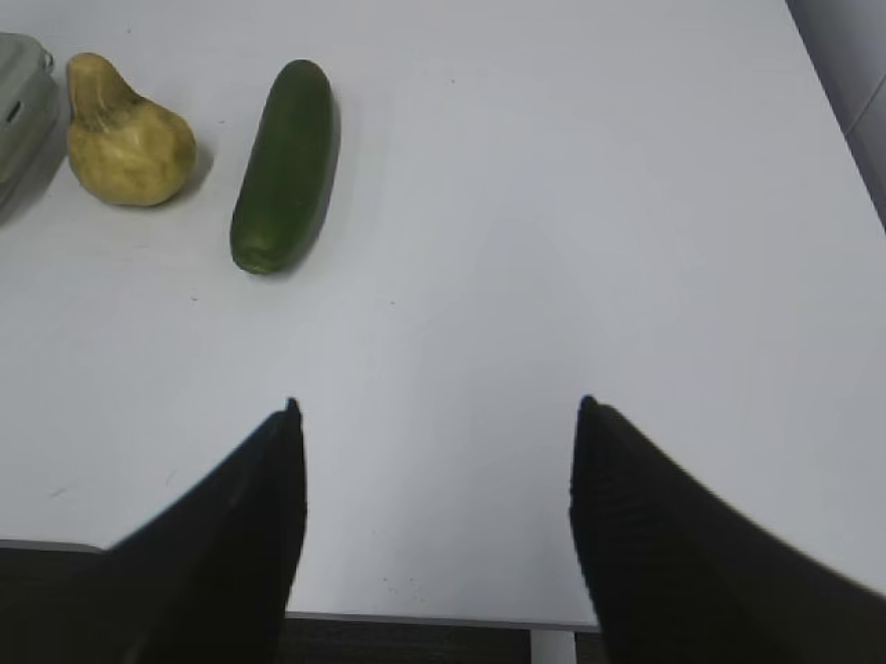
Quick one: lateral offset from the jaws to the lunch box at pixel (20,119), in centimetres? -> That's 24.4cm to the left.
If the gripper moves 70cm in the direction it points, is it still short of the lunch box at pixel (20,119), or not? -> no
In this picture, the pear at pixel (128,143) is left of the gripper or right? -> Left!
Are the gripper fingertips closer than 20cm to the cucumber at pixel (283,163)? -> no
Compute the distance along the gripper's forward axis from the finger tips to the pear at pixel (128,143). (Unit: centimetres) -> About 29.8cm.
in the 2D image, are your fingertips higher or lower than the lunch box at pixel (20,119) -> In the 2D image, the fingertips appear lower than the lunch box at pixel (20,119).
